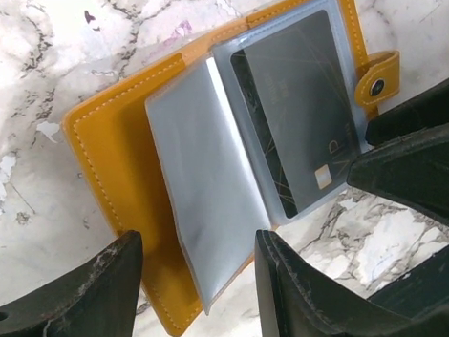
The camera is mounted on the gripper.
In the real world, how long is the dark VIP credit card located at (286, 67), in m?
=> 0.083 m
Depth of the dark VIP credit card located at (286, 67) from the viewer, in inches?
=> 7.2 in
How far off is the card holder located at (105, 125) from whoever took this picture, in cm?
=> 13.3 cm
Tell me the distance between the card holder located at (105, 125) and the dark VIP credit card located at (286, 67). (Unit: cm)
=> 8.9 cm
